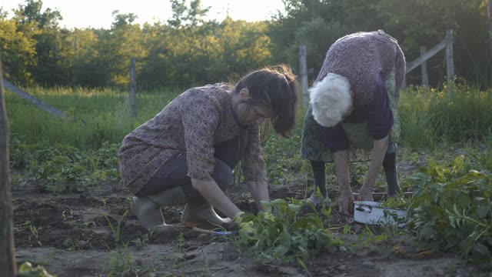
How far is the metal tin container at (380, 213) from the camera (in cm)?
350.7
